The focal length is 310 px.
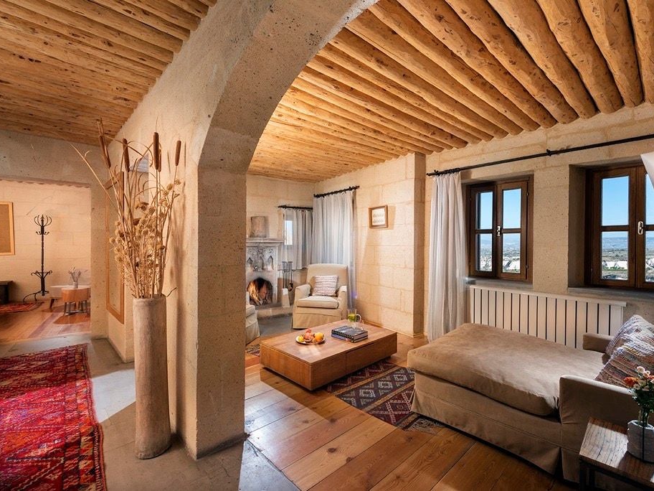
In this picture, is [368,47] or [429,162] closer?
[368,47]

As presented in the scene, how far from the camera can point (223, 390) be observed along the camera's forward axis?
1.85 m

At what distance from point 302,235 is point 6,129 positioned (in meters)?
4.10

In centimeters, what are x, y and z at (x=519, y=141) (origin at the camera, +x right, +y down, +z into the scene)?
(213, -115, 338)

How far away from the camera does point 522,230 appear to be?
3530 millimetres

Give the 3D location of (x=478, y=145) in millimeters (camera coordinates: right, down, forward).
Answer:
(1833, -1206, 3704)

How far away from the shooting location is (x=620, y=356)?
5.57ft

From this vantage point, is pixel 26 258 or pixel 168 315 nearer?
pixel 168 315

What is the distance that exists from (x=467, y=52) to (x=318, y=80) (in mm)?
1019

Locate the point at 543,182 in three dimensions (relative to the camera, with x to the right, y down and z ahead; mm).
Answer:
(2265, -655, 3208)

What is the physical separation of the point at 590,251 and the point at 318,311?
3.21 m

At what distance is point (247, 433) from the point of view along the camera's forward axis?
2041 millimetres

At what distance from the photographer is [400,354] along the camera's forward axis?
3.49 metres

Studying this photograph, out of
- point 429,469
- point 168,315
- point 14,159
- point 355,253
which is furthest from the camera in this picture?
point 355,253

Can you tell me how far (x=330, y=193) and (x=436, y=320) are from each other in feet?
9.20

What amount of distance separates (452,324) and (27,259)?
7867 mm

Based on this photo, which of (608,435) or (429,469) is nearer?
(608,435)

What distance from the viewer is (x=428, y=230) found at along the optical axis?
13.8 ft

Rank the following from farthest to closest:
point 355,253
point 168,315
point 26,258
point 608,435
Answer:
1. point 26,258
2. point 355,253
3. point 168,315
4. point 608,435

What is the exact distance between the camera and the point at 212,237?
5.83ft

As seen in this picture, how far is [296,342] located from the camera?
3086 millimetres

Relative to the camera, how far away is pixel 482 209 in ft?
12.9

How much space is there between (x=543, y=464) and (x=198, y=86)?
2871 millimetres
